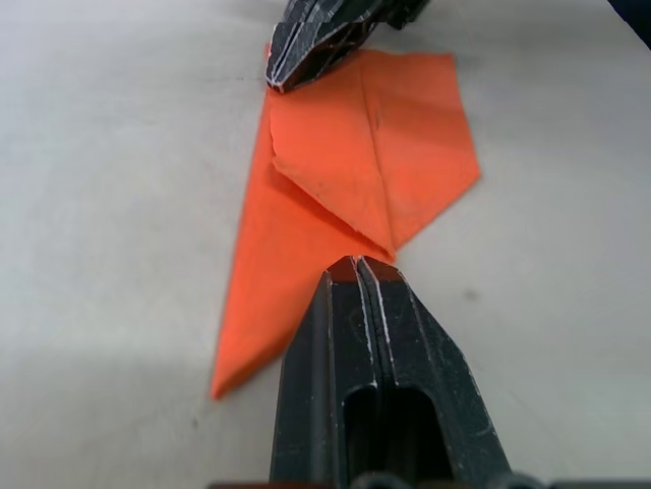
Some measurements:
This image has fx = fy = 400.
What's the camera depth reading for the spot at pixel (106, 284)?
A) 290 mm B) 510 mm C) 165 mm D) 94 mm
D
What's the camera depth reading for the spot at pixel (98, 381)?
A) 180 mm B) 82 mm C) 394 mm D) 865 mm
B
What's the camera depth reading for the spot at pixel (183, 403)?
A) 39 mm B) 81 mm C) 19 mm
B
